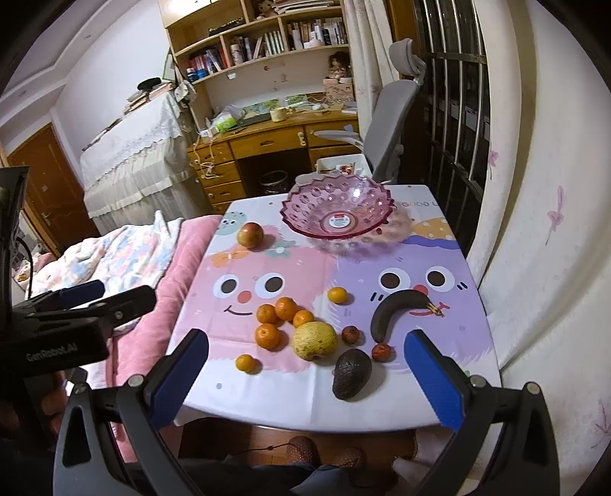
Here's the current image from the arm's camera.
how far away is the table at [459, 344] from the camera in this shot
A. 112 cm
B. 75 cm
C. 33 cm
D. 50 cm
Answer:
C.
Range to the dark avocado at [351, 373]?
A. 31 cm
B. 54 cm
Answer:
A.
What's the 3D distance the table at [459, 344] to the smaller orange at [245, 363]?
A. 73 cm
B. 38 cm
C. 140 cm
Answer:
B.
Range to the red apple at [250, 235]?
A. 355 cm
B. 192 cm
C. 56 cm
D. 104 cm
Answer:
C.
